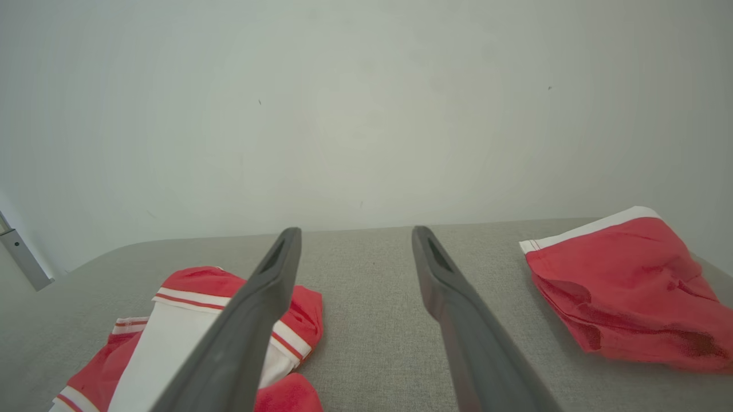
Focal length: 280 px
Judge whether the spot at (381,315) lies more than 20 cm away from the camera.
Yes
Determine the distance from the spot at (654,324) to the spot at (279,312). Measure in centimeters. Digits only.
25.6
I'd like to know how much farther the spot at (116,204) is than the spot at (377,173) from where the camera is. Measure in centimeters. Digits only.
12.9
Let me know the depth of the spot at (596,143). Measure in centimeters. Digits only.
50.3
